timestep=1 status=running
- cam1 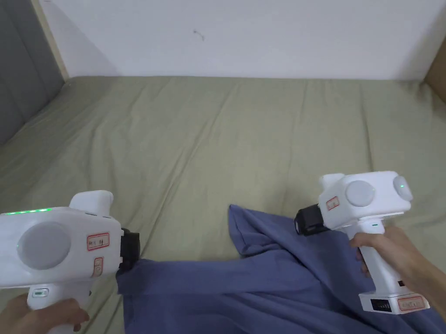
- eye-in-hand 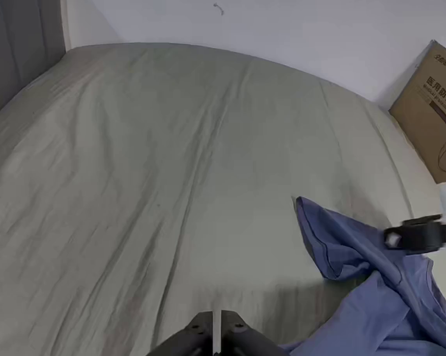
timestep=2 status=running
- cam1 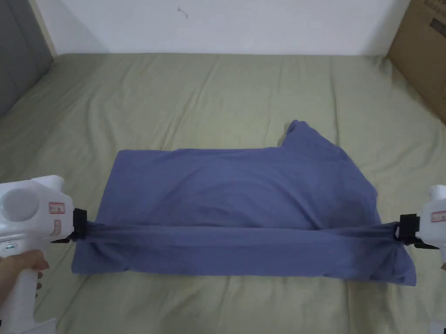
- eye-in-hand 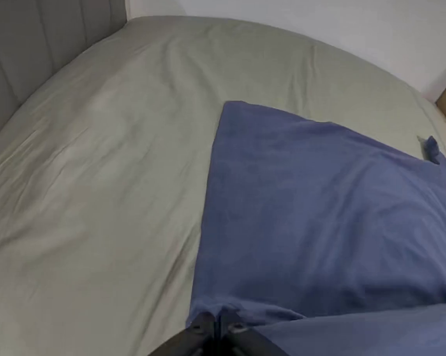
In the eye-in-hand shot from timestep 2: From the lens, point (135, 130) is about 28.6 centimeters away.
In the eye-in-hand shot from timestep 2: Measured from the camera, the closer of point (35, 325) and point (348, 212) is point (35, 325).
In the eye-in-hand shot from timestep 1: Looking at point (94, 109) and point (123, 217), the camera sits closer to point (123, 217).
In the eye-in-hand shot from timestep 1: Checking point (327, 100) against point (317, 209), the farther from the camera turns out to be point (327, 100).
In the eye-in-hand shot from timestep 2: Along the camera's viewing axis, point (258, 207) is 23.0 centimeters out.
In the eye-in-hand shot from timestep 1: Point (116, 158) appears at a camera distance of 31.3 centimeters.
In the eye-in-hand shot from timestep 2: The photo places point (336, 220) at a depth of 23.6 centimeters.
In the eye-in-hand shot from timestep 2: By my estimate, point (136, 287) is 16.7 centimeters from the camera.
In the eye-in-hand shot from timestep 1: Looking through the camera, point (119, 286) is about 19.7 centimeters away.
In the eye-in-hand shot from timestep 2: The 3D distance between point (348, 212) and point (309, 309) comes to 13.3 centimeters.
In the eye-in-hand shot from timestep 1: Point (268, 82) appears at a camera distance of 63.2 centimeters.
